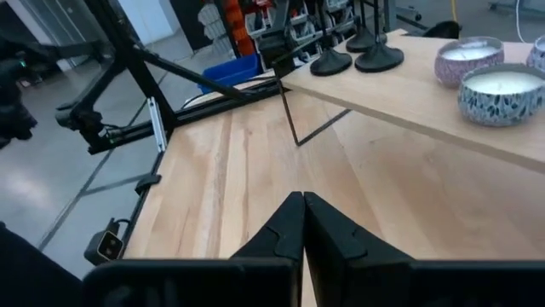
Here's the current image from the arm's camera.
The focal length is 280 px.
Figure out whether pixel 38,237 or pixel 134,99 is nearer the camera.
That's pixel 38,237.
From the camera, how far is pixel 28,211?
2.45m or so.
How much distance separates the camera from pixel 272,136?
Somewhere near 0.62m.
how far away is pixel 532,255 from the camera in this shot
The camera is 0.29m from pixel 532,255.
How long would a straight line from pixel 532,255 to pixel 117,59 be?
About 0.86m.
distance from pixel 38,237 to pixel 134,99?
Estimated: 2.14m.
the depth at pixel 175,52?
4.69m.
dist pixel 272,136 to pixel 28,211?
Straight line: 2.92m.
